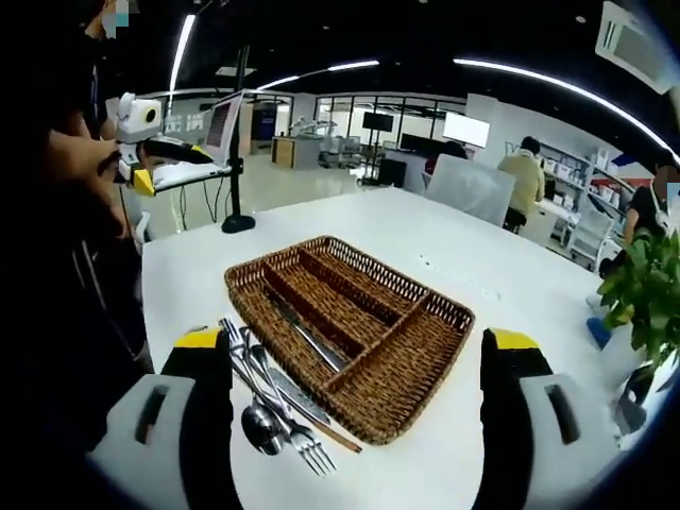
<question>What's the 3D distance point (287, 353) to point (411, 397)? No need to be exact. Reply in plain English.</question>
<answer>Best guess: 16 cm.</answer>
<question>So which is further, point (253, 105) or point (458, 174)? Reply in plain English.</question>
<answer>Point (253, 105) is deeper.</answer>
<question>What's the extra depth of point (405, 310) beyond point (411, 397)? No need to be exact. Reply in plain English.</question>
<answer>By about 15 cm.</answer>
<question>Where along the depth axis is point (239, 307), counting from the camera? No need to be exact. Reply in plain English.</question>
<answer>31 cm from the camera.</answer>
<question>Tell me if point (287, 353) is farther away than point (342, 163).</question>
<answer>No.</answer>
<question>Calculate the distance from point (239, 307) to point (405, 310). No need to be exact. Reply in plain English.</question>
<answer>About 28 cm.</answer>
